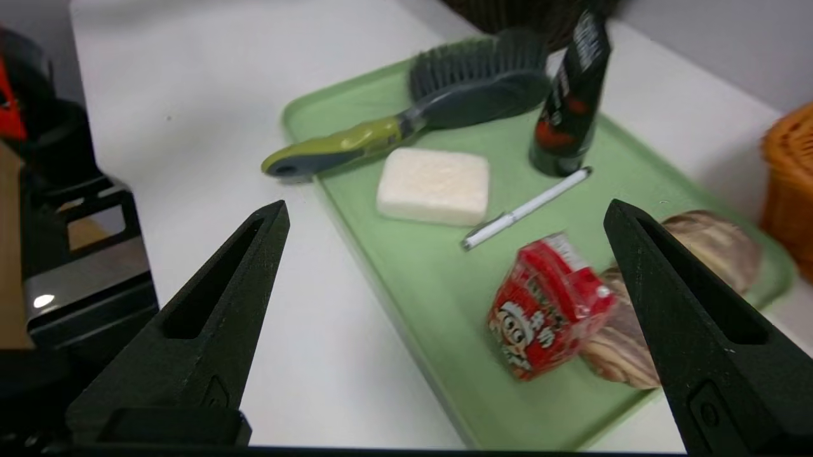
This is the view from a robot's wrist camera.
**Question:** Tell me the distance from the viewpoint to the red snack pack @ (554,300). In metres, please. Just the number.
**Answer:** 0.195

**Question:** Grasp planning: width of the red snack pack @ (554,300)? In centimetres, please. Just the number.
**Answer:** 5.3

